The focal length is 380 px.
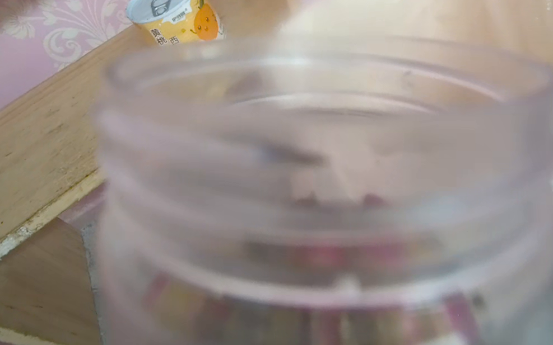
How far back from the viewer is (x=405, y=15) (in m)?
0.305

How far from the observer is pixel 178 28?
13.79 inches

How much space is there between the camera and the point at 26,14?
466 millimetres

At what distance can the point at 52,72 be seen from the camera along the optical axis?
1.707 feet

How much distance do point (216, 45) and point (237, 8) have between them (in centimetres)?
7.0

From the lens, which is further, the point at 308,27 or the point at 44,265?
the point at 44,265

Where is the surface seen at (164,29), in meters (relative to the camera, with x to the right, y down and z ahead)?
(-0.102, -0.125, 0.349)

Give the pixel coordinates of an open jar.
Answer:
(329, 183)

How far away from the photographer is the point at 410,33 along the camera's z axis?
0.320 metres

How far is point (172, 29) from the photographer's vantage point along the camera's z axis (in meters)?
0.350

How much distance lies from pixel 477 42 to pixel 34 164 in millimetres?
436

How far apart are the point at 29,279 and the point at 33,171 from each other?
15.0 centimetres

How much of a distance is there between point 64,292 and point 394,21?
1.588 feet

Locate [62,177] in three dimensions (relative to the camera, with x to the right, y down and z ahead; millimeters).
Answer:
(-186, 0, 369)

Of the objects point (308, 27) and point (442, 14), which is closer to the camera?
point (308, 27)

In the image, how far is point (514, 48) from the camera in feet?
0.953

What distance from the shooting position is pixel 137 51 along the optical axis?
434 mm
